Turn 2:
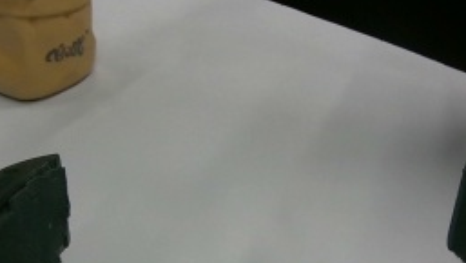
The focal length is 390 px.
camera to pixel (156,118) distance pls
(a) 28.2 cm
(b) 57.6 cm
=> (a)
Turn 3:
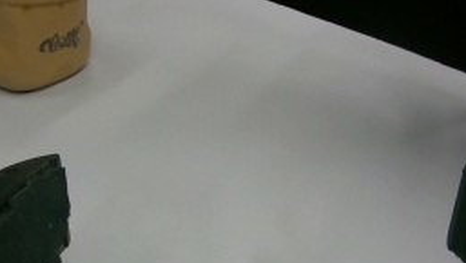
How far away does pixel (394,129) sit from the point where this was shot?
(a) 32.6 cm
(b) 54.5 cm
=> (a)
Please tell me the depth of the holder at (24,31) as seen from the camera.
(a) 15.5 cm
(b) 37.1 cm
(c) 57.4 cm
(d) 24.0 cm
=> (d)
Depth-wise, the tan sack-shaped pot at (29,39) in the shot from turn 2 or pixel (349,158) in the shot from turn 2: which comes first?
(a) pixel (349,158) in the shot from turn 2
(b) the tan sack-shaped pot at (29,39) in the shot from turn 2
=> (b)
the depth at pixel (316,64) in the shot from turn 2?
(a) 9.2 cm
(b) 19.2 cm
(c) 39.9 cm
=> (c)
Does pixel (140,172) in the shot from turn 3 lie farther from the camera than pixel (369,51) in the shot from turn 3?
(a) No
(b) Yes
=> (a)
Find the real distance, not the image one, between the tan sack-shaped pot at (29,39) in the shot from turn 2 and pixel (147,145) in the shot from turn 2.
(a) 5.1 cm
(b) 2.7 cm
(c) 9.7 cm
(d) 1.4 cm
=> (c)
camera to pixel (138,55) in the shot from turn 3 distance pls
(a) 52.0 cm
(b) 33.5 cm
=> (b)
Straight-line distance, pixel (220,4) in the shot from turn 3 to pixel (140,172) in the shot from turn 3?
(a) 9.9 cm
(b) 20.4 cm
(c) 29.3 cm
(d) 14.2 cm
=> (c)
